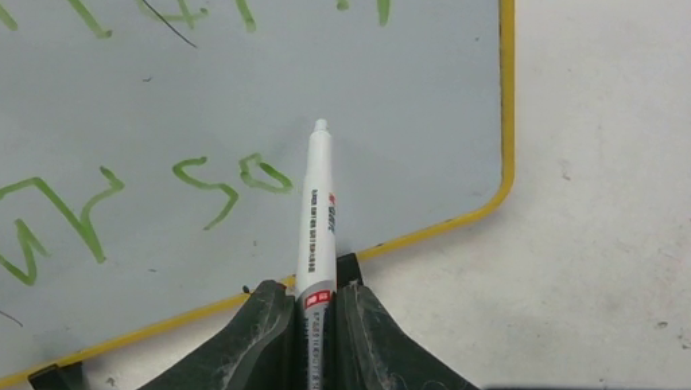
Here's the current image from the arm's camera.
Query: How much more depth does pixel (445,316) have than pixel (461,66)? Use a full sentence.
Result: Compared with pixel (461,66), pixel (445,316) is farther from the lens by 0.061m.
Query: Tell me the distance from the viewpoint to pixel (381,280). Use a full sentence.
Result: In camera coordinates, pixel (381,280) has a depth of 0.291m.
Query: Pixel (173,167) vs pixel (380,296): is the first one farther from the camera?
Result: nope
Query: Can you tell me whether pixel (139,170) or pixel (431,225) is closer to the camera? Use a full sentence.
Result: Looking at pixel (139,170) and pixel (431,225), what sits nearer the lens is pixel (139,170).
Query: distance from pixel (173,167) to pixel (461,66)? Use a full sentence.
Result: A string stretched from pixel (173,167) to pixel (461,66) would measure 0.113m.
